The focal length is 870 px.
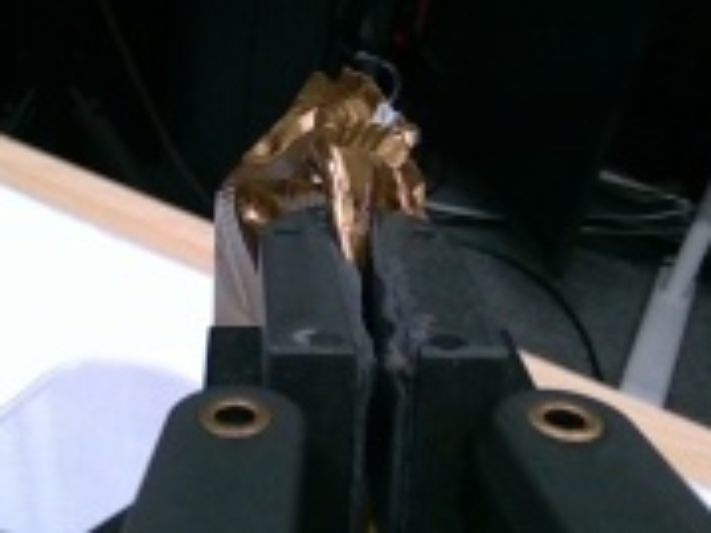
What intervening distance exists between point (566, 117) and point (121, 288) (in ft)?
3.754

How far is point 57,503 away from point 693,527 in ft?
0.673

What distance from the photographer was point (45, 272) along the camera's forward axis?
39.5 centimetres

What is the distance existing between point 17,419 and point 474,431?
161mm

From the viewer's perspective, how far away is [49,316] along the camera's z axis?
1.221 ft

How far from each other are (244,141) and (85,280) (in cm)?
103.6

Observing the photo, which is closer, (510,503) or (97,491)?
(510,503)

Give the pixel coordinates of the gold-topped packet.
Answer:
(335, 161)

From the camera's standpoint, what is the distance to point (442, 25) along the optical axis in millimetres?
1752

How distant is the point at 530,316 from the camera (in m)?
1.593

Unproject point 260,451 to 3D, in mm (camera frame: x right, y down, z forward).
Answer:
(-8, 15, 70)

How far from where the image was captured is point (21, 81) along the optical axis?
4.286 feet

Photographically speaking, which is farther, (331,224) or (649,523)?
(331,224)

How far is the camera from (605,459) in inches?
2.86

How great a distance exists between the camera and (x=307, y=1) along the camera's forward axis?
1247 millimetres

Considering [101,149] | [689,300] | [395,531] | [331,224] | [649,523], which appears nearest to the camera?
[649,523]

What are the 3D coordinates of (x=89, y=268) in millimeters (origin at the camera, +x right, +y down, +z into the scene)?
(-128, 1, 404)

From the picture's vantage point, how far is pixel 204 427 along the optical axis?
7.2cm
